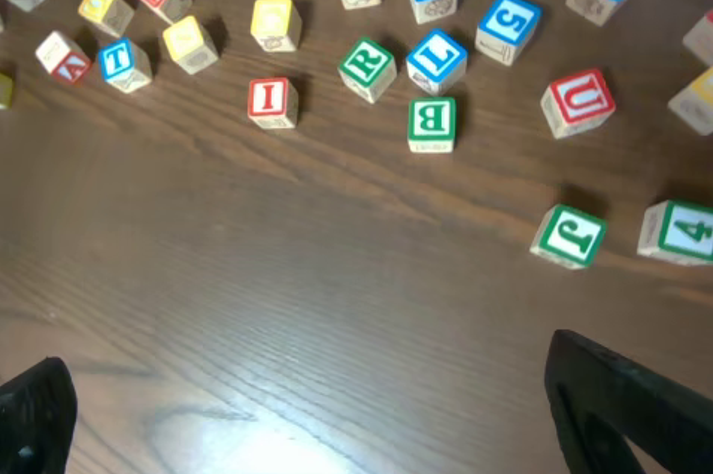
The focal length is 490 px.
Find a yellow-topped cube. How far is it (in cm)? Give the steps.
Position in the image: (276, 20)
Opposite edges: (252, 25), (300, 25)
Size in the image = 300 − 252 = 48 px
Physical size ≈ 3.8 cm
Distance from the camera = focal length × physical size / size in the image = 490 × 3.8 / 48 = 38.8 cm
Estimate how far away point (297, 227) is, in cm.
37.2
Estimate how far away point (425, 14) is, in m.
0.356
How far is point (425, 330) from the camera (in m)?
0.334
